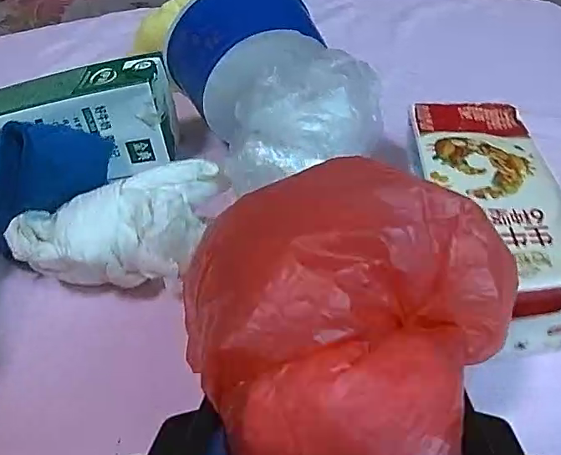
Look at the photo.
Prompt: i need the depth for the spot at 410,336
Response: 3.5 inches.

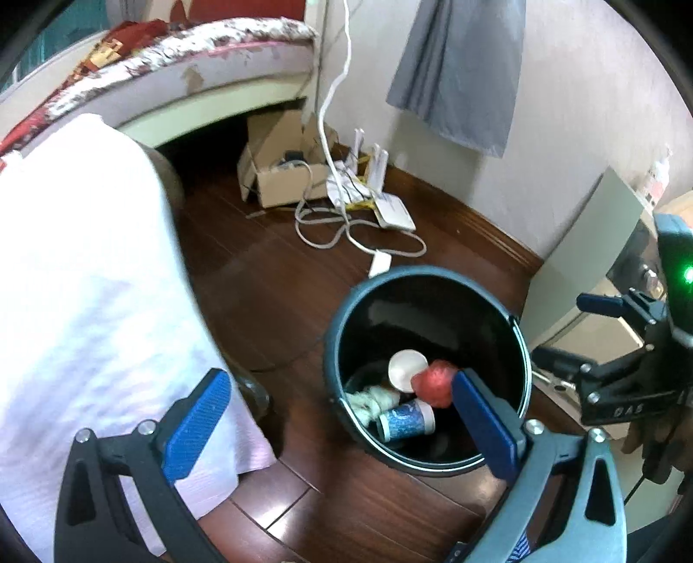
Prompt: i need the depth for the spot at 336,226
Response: 27.7 inches.

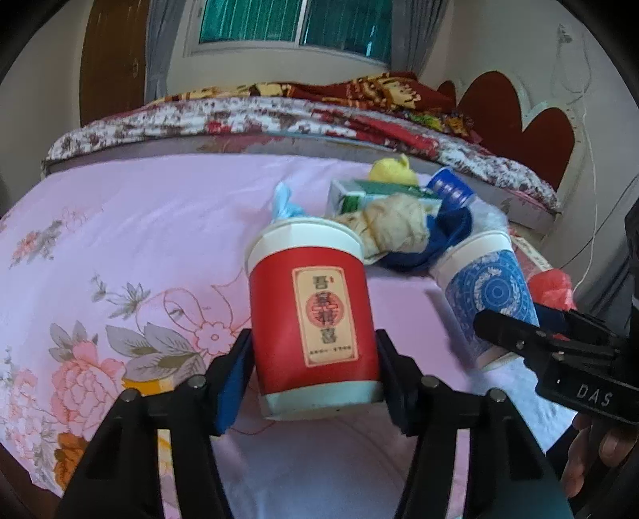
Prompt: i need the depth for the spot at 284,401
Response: 3.4 inches.

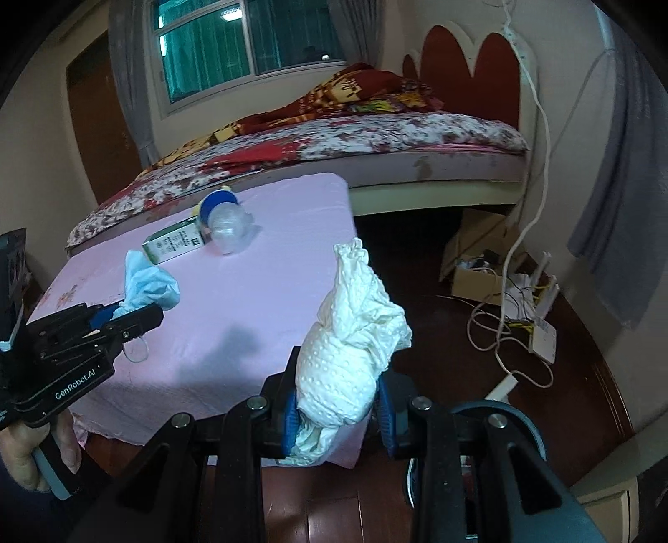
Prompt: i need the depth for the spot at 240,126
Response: 46.9 inches.

